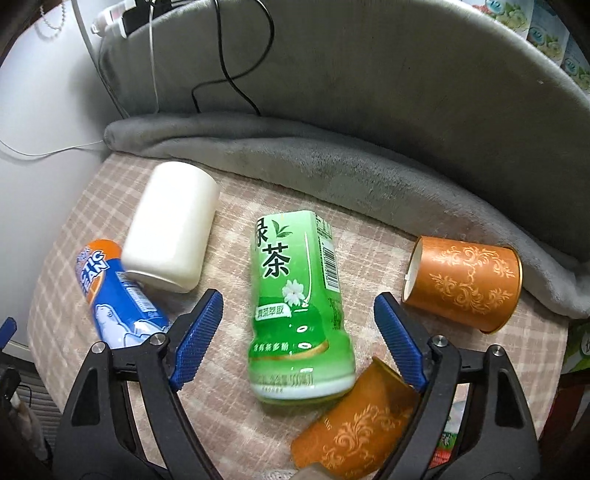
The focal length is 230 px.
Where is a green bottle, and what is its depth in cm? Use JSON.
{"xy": [299, 307], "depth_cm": 11.8}
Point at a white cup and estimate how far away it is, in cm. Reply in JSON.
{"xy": [173, 225], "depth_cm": 15.0}
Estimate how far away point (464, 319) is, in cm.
12.0
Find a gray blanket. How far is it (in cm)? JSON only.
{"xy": [332, 166], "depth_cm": 19.0}
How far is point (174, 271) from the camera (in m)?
0.142
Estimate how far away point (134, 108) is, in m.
0.289
